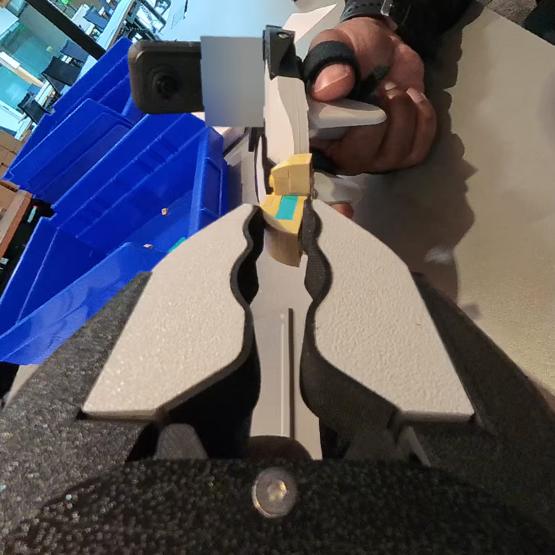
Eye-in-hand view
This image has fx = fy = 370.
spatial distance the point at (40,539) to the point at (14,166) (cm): 84.1
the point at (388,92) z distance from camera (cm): 21.7
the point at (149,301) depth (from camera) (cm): 8.6
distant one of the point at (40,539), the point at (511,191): point at (511,191)
